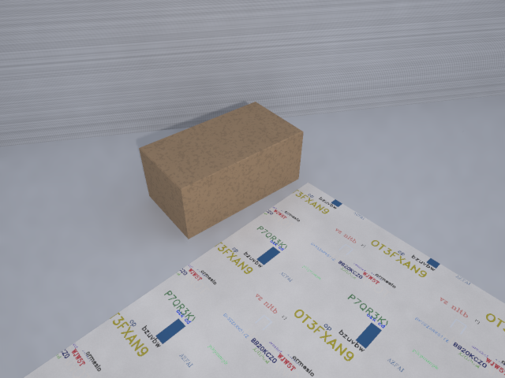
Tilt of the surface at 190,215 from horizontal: 90 deg
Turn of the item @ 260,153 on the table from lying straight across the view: 39 deg
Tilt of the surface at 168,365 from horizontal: 0 deg
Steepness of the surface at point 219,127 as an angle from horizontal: 0 deg
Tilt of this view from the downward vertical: 49 deg
